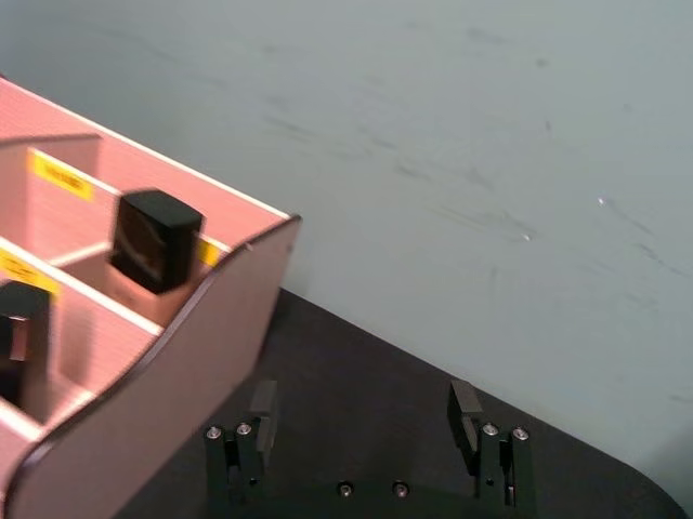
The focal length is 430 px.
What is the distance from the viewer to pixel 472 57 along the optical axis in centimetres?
34.2

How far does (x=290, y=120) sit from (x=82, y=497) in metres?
0.334

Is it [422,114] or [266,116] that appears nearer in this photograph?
[422,114]

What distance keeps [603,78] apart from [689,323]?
0.215 metres

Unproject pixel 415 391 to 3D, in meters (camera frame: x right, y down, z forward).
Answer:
(0.063, 0.117, 0.377)

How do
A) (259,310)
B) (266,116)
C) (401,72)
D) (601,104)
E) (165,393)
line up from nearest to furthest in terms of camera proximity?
(165,393) → (259,310) → (601,104) → (401,72) → (266,116)

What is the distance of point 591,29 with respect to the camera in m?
0.311

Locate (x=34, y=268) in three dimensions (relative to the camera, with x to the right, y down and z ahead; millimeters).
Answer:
(-152, 4, 207)

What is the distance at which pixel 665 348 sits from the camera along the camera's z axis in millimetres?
366

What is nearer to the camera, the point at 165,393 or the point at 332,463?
the point at 165,393

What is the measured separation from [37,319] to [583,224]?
1.234 ft

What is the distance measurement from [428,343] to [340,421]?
0.148m

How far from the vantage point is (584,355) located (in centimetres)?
39.2

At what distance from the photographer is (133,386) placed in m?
0.175

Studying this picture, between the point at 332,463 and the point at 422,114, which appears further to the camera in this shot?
the point at 422,114

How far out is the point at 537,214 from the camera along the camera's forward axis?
0.365m

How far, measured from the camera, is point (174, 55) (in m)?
0.427

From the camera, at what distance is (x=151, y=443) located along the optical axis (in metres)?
0.220

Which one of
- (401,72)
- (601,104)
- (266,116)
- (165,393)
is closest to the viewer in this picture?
(165,393)

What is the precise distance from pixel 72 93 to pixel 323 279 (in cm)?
36.1

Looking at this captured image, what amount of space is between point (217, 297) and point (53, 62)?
0.448 meters

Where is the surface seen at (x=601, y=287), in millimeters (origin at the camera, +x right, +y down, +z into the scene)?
(224, 24, 367)

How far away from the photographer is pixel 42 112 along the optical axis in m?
0.321
